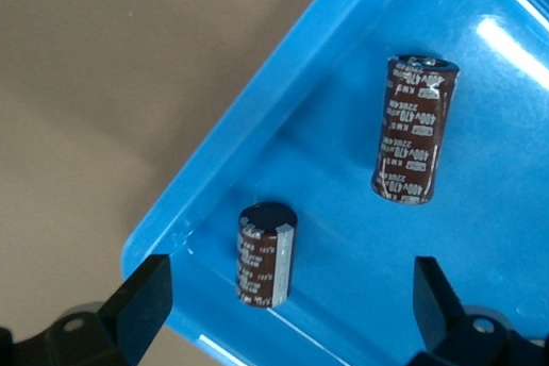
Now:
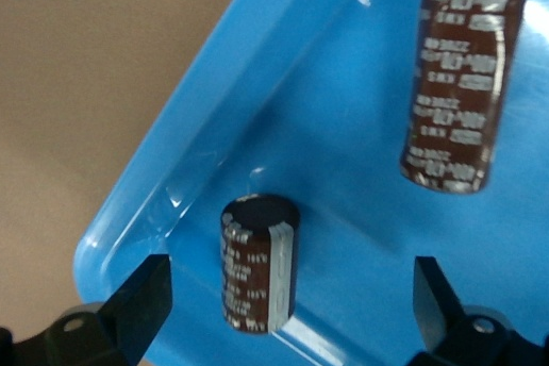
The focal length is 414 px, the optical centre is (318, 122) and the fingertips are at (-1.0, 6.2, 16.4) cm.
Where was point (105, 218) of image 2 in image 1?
[152, 218]
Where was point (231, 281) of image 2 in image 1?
[246, 267]
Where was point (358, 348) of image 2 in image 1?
[338, 322]
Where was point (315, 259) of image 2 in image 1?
[305, 252]
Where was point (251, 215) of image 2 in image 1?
[262, 218]
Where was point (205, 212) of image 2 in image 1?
[222, 216]
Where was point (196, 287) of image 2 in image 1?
[210, 275]
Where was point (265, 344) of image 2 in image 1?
[265, 318]
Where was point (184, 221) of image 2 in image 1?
[204, 223]
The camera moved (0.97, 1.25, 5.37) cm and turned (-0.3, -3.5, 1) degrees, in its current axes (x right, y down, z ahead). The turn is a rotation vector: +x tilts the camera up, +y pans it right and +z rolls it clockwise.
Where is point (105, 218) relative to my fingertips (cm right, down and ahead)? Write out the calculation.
Same point in image 1: (152, 218)
Lens distortion: small
Without the rotation = (152, 218) rotated by (0.3, 3.5, -1) degrees = (182, 216)
Disparity in x = 182 - 105 = 77 px
Pixels from centre = 182 - 318 = -136 px
Depth = (focal length · move right - pixels from centre · move ahead) / disparity = (414 · 0.97 - (-136) · 5.37) / 77 = (401.58 - (-730.32)) / 77 = 1131.9 / 77 = 14.7 cm
Right of the camera = (x - centre x) · depth / focal length = (105 - 318) · 14.7 / 414 = -7.6 cm
Down from the camera = (y - centre y) · depth / focal length = (218 - 122) · 14.7 / 414 = 3.4 cm
From the fingertips = (right, down, depth) - fingertips = (-7.6, 3.4, 14.7) - (-1.0, 6.2, 16.4) = (-6.6, -2.8, -1.7) cm
Between the fingers? no
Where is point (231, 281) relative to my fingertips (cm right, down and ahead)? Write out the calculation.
Same point in image 1: (246, 267)
Lens distortion: small
Without the rotation = (246, 267) rotated by (0.3, 3.5, -1) degrees = (274, 264)
Disparity in x = 274 - 231 = 43 px
Pixels from centre = 274 - 318 = -44 px
Depth = (focal length · move right - pixels from centre · move ahead) / disparity = (414 · 0.97 - (-44) · 5.37) / 43 = (401.58 - (-236.28)) / 43 = 637.86 / 43 = 14.8 cm
Right of the camera = (x - centre x) · depth / focal length = (231 - 318) · 14.8 / 414 = -3.1 cm
Down from the camera = (y - centre y) · depth / focal length = (281 - 122) · 14.8 / 414 = 5.7 cm
From the fingertips = (right, down, depth) - fingertips = (-3.1, 5.7, 14.8) - (-1.0, 6.2, 16.4) = (-2.1, -0.5, -1.6) cm
Between the fingers? maybe
